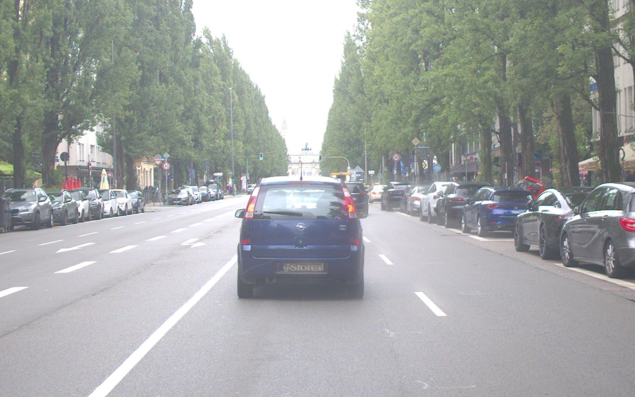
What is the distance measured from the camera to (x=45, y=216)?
47.5 m

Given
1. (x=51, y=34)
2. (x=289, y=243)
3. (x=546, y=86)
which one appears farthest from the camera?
(x=51, y=34)

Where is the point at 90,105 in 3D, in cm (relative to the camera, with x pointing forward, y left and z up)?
(7595, 1415, 574)

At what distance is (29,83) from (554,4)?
30762mm

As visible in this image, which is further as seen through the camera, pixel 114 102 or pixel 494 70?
pixel 114 102

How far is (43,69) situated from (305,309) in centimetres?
4915

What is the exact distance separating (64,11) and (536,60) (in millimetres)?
36347

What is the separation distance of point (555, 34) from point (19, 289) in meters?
22.9

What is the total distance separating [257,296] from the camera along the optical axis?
15.3 m

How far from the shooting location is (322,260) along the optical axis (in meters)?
15.0

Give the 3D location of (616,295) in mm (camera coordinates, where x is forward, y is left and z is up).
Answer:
(16809, -4128, -1329)

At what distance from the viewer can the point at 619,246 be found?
19.6m

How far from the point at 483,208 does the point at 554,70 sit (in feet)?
24.9

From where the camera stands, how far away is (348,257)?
15045 mm

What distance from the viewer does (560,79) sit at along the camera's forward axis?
42.9 m

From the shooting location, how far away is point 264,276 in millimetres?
15095

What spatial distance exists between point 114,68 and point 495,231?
46.0 meters

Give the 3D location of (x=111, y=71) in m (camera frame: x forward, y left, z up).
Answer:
(76.01, 12.87, 7.88)

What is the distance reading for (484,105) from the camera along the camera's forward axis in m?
64.5

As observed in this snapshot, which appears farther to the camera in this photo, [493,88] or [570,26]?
[493,88]

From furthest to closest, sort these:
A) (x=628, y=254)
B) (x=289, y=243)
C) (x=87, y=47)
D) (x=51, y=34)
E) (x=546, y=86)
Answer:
(x=87, y=47) → (x=51, y=34) → (x=546, y=86) → (x=628, y=254) → (x=289, y=243)

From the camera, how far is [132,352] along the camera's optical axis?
11.0m

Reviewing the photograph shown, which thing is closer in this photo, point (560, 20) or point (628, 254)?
point (628, 254)
